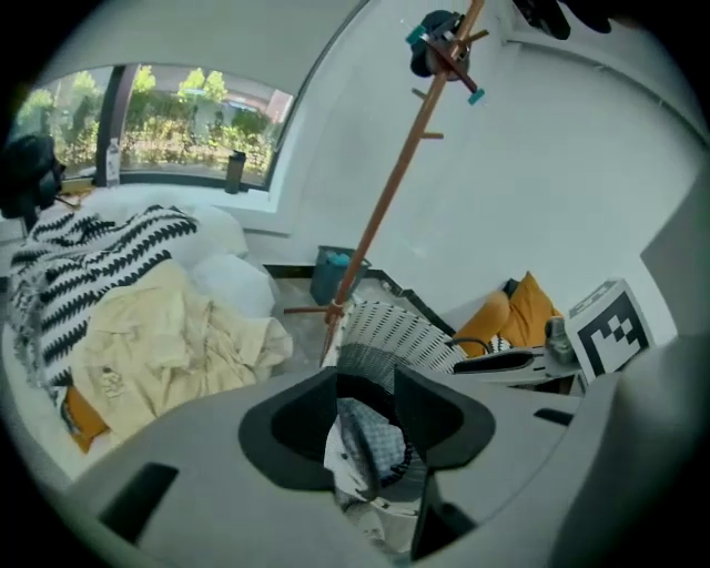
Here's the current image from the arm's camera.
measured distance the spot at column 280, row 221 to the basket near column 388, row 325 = 66.0 centimeters
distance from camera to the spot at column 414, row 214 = 117.4 centimeters
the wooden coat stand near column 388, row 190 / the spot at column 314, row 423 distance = 47.2 centimeters
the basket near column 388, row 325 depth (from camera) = 42.7 centimeters
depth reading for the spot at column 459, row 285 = 110.4 centimeters
